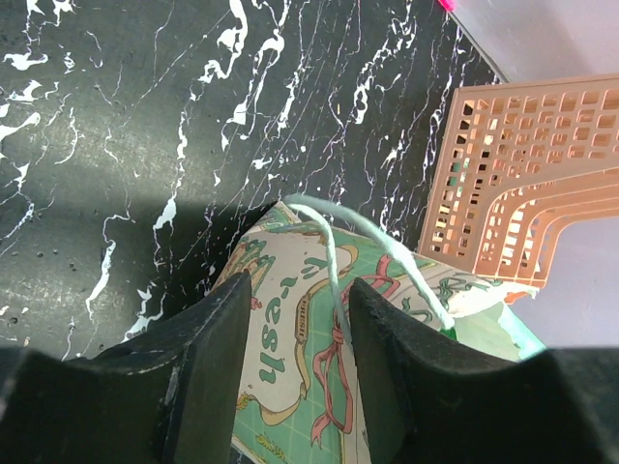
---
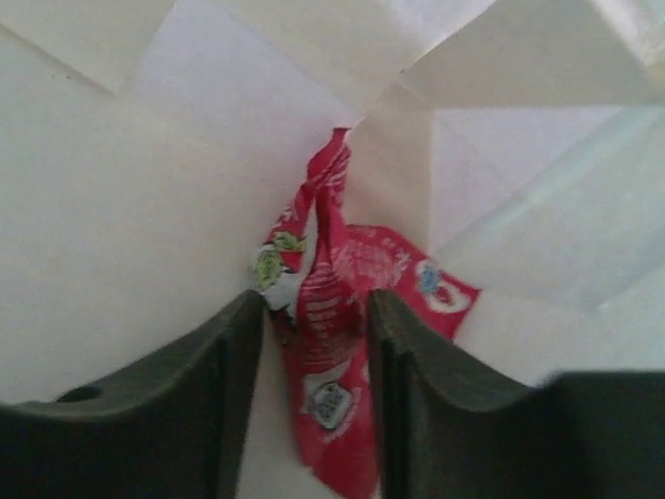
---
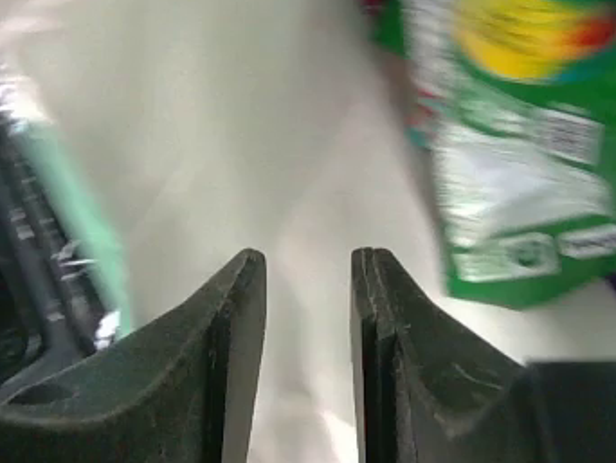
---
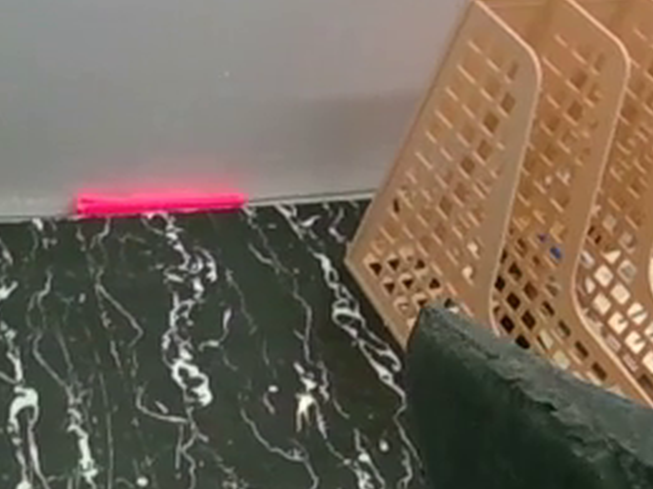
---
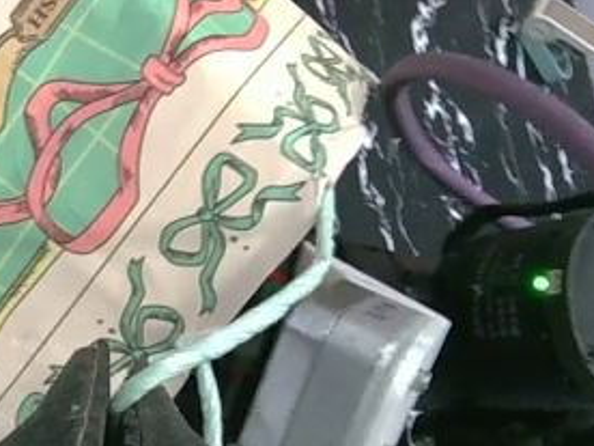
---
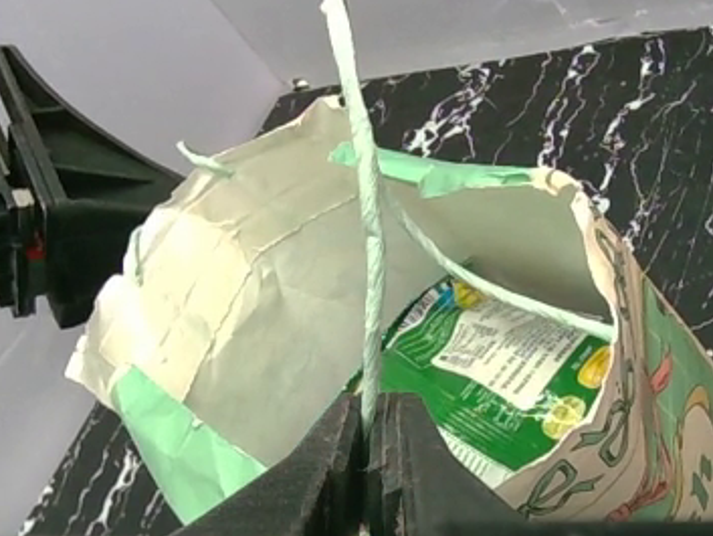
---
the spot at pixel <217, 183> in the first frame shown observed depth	336 millimetres
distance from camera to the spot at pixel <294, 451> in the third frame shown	290 millimetres
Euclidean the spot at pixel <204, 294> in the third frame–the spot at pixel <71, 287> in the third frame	243 millimetres
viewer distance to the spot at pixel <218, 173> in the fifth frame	187 millimetres
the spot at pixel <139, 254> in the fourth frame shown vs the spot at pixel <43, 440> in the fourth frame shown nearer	The spot at pixel <43, 440> in the fourth frame shown
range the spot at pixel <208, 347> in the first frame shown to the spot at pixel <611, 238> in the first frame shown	860 millimetres
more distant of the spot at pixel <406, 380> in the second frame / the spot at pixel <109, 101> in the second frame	The spot at pixel <109, 101> in the second frame
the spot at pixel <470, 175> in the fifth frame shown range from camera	653 millimetres
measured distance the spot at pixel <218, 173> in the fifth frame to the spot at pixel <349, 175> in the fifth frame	371 millimetres
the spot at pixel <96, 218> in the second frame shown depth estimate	142 millimetres
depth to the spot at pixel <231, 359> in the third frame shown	106 millimetres
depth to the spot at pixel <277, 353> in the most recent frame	343 millimetres
